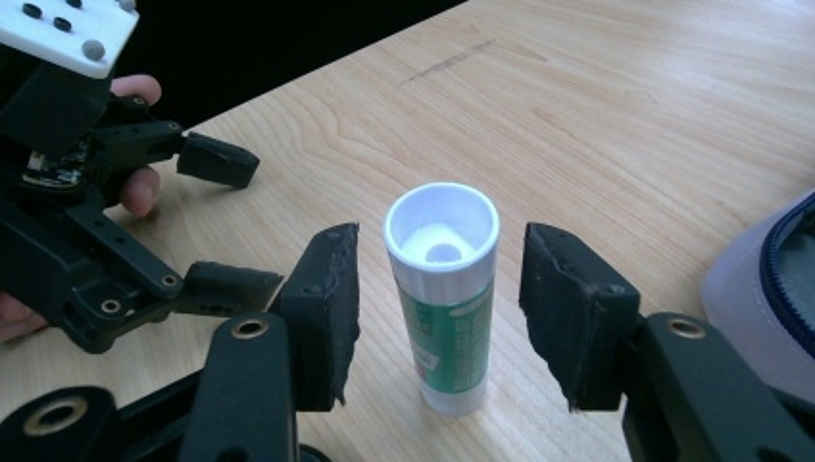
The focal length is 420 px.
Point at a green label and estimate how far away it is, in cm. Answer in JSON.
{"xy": [448, 330], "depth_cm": 10.2}
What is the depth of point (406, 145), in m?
0.261
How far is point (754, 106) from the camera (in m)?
0.247
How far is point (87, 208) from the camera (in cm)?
15.5
